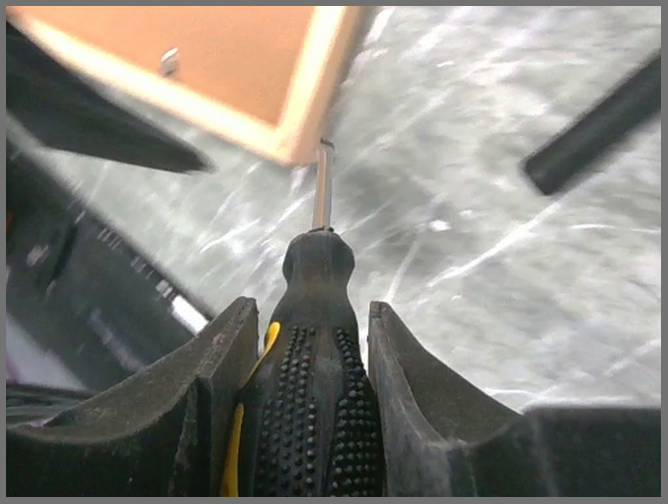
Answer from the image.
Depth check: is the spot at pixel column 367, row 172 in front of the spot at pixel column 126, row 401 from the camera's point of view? no
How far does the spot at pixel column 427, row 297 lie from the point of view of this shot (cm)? 30.5 centimeters
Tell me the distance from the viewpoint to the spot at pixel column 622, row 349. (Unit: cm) 26.3 centimeters
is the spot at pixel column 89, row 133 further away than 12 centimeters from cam yes
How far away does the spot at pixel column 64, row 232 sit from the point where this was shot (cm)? 42.6 centimeters
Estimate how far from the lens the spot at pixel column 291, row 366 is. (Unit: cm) 11.4 centimeters
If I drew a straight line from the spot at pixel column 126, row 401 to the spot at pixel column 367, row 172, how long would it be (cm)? 24.6 centimeters
